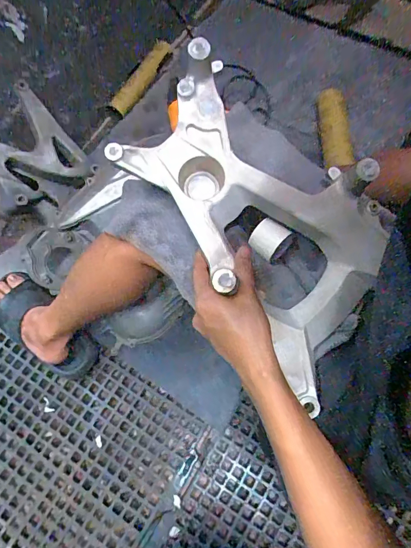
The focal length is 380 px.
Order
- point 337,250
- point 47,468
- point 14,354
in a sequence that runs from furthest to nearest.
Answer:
point 14,354, point 47,468, point 337,250

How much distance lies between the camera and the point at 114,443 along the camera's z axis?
76.9 centimetres

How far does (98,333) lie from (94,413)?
16.4cm

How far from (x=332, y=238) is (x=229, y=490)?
542mm

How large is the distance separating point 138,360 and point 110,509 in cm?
27.8

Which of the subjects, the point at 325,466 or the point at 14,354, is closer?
the point at 325,466

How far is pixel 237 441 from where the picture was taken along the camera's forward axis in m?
0.754

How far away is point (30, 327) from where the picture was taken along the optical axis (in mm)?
748

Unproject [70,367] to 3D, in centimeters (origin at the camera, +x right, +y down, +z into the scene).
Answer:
(-28.0, 19.4, 79.1)

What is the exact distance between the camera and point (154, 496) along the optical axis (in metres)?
0.722

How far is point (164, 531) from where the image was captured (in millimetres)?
697

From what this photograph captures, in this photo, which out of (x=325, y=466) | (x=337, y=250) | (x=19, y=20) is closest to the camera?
(x=325, y=466)

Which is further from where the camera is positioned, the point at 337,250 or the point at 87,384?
the point at 87,384

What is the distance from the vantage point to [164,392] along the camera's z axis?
794 mm

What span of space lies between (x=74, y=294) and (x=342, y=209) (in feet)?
1.351

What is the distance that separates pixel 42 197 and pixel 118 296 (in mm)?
356

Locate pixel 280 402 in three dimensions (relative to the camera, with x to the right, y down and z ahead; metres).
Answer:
(0.071, 0.121, 0.359)

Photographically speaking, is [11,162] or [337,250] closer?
[337,250]

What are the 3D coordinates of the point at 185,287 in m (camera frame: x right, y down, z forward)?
(-0.026, 0.017, 0.491)

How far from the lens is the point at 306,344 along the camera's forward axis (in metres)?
0.426

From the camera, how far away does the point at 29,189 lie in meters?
0.796

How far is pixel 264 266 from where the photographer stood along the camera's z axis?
1.569 feet

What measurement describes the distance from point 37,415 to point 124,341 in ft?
0.759
